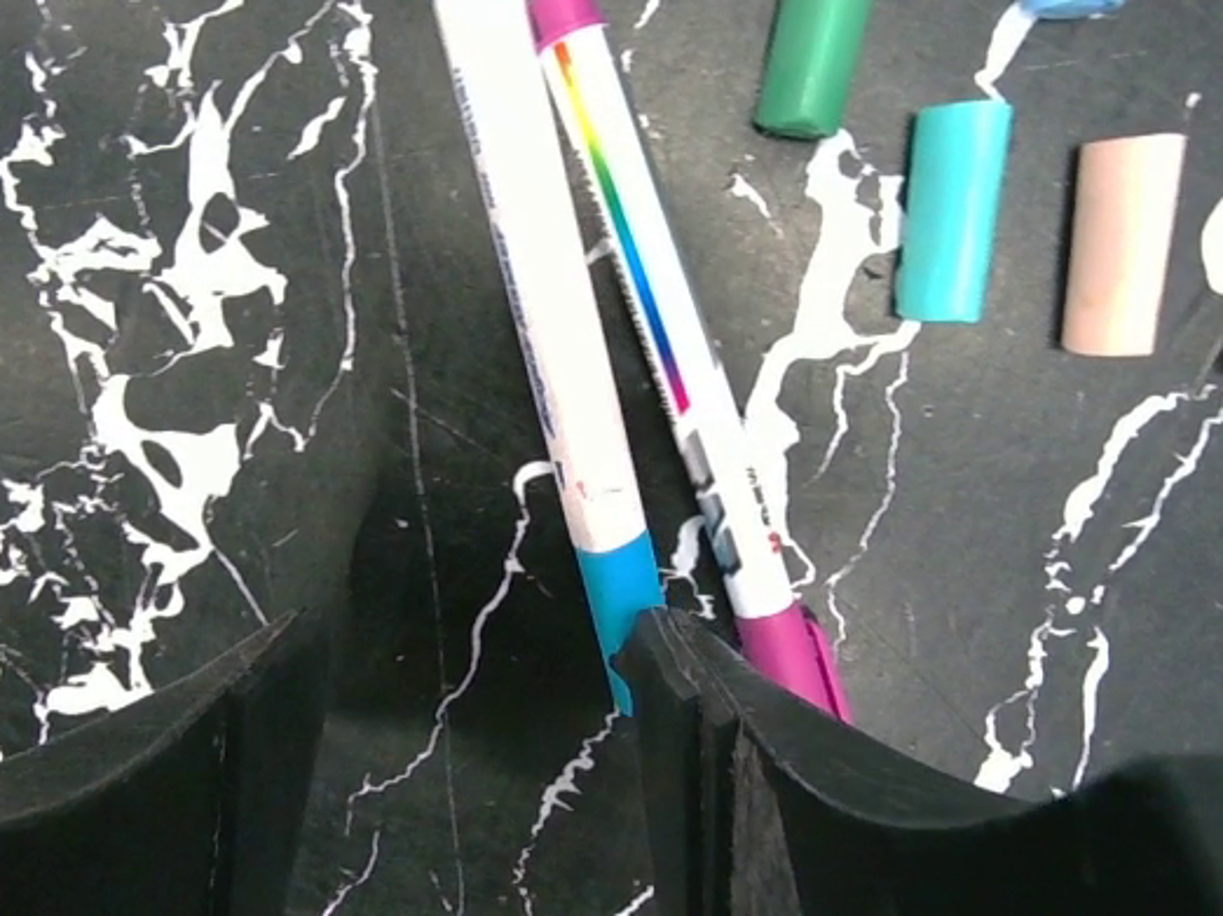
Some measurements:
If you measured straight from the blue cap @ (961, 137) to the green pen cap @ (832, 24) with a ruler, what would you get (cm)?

Best guess: 2.4 cm.

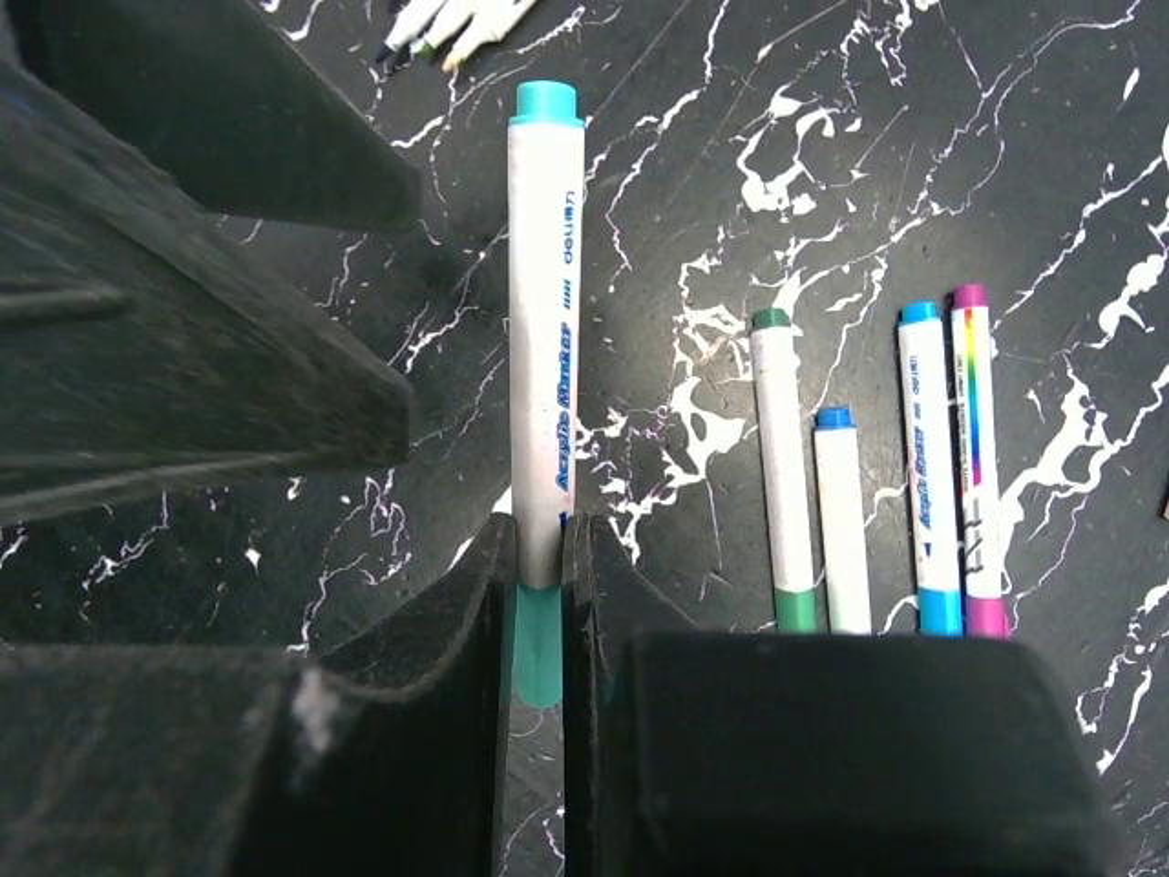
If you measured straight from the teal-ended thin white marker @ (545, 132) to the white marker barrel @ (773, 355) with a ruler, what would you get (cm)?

Best guess: 13.5 cm.

